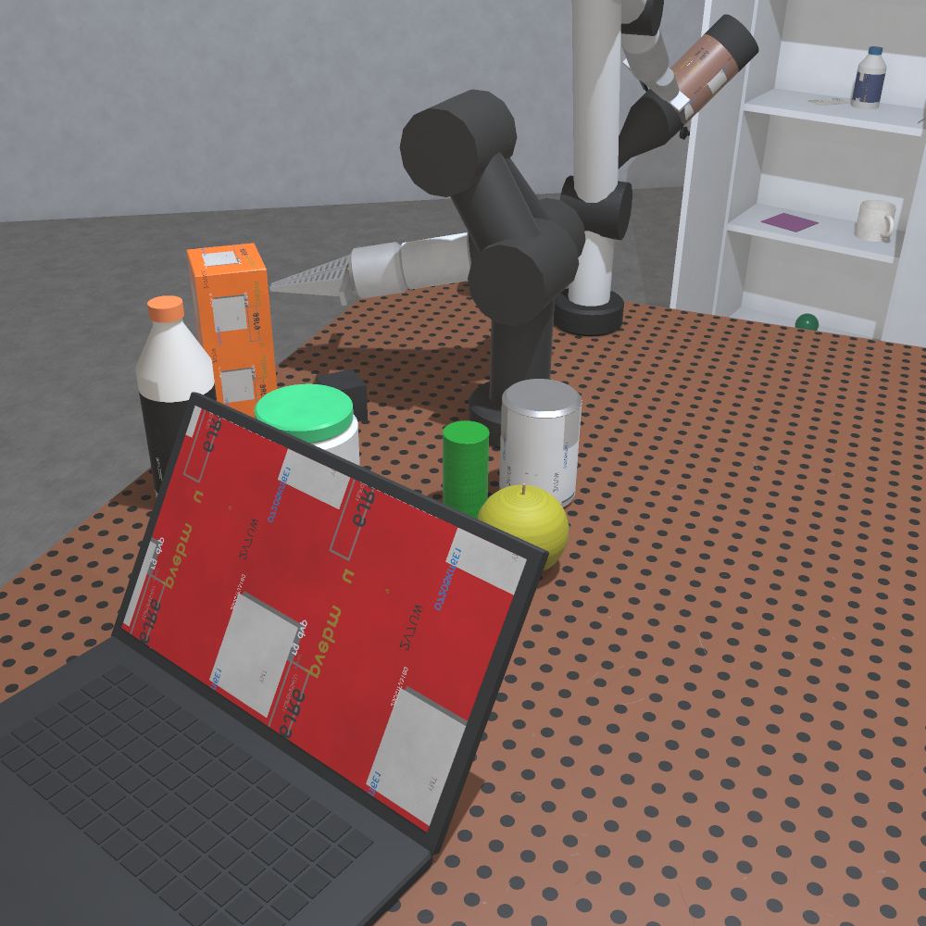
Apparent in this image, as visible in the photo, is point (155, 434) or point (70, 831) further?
point (155, 434)

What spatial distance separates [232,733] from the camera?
0.768 m

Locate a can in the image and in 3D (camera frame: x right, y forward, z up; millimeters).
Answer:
(541, 437), at (71, 986, 23)

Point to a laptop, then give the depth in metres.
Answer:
(263, 698), 0.768 metres

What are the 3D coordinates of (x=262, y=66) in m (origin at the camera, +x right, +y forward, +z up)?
(-0.650, 3.517, 1.286)

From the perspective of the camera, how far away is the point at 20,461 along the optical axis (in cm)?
229.5

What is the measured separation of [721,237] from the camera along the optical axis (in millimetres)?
2727

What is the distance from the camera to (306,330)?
2.884 m

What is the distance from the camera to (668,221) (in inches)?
144.47

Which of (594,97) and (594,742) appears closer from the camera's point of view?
(594,742)

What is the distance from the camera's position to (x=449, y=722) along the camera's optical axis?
685mm

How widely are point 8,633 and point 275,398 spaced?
0.940 ft

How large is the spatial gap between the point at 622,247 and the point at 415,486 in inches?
100.01

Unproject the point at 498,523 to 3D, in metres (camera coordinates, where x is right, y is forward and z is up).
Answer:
(0.030, 0.910, -0.051)

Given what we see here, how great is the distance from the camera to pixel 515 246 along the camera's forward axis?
3.378 feet

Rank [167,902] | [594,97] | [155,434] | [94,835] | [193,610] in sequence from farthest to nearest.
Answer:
[594,97] > [155,434] > [193,610] > [94,835] > [167,902]

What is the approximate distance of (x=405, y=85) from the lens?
3.635 meters

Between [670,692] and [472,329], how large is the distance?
2.247 ft

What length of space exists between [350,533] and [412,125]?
1.497 feet
